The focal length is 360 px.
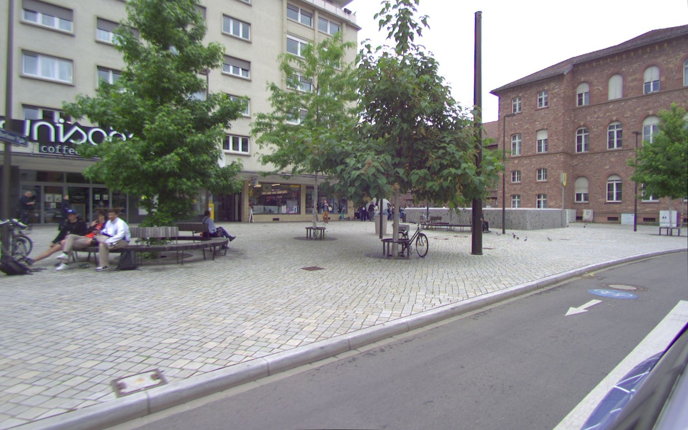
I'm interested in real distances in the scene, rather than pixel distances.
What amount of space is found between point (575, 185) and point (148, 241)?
42226 mm

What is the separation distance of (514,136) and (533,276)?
3850 centimetres

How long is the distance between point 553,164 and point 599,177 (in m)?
4.48

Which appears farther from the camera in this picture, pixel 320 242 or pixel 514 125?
pixel 514 125

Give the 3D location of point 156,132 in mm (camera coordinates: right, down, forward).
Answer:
(-4540, -1865, 8799)

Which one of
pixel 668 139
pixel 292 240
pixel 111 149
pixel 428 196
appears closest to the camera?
pixel 111 149

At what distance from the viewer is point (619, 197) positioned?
35.7 m

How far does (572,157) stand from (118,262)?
140 ft

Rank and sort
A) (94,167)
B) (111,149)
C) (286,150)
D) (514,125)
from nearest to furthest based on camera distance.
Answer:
(111,149)
(94,167)
(286,150)
(514,125)

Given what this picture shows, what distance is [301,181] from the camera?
30.0 metres

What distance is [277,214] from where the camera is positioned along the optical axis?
2870 centimetres

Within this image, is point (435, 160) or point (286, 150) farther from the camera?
point (286, 150)

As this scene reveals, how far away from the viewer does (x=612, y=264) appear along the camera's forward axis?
10.2m

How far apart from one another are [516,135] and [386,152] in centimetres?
3924

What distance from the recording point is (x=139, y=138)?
9.51m

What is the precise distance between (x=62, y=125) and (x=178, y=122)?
13.3 m

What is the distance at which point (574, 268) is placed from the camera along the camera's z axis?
28.7ft

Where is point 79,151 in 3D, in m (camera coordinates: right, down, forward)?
(-6.63, -1.47, 9.07)

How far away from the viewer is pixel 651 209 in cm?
3329

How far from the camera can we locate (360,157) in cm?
951

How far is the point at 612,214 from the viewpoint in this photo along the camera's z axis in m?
35.6

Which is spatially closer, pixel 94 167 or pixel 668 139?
pixel 94 167

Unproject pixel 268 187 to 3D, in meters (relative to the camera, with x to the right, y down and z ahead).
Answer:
(-5.74, -1.78, 28.72)
